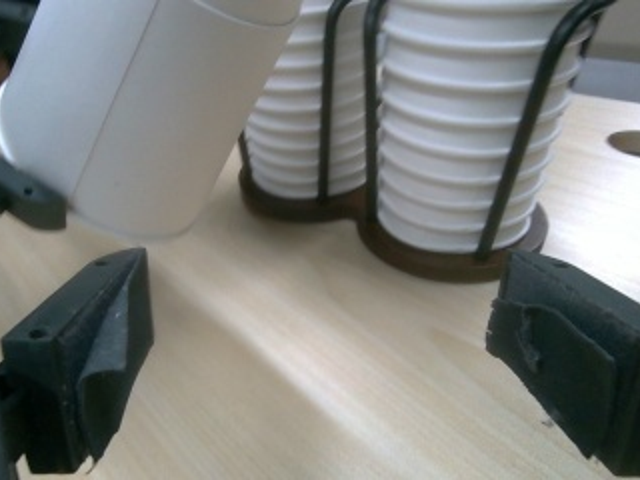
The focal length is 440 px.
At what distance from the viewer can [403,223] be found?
0.233 m

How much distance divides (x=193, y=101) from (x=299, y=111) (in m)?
0.111

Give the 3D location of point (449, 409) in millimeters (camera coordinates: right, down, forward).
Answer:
(50, 66, 173)

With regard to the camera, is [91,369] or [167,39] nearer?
[91,369]

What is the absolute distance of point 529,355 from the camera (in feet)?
0.276

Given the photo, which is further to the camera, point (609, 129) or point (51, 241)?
point (609, 129)

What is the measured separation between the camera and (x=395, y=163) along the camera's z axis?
0.716ft

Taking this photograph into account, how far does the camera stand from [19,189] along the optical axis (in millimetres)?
143

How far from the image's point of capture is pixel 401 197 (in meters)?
0.226

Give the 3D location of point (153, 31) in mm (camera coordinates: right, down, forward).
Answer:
(-50, -62, 125)

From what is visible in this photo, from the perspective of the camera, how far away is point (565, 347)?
77 millimetres

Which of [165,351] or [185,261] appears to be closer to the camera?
[165,351]

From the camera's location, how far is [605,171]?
1.000 ft

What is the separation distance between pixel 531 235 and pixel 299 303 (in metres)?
0.128

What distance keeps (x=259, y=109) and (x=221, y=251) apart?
88 mm

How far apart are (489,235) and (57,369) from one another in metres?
0.198

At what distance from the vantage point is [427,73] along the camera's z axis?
18.2 centimetres
